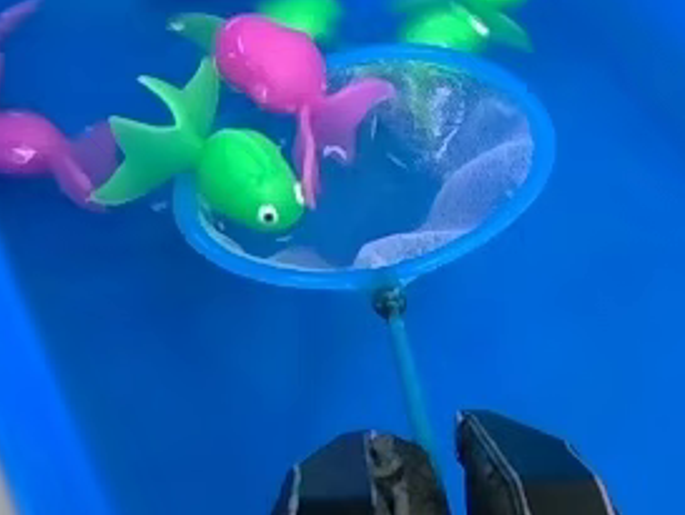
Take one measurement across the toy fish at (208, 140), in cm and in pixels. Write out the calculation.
Physical size ≈ 3.4 cm
Opposite edges: (108, 123), (281, 153)
Size in the image = √((281 - 108)² + (153 - 123)²) = 176 px
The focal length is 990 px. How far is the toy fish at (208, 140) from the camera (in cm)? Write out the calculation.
Distance from the camera = focal length · physical size / size in the image = 990 · 3.4 / 176 = 19.1 cm
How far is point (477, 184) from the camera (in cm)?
18.0
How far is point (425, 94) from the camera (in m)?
0.193
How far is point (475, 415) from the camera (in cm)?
8.8
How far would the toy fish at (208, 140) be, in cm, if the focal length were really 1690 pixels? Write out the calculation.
Distance from the camera = focal length · physical size / size in the image = 1690 · 3.4 / 176 = 32.6 cm
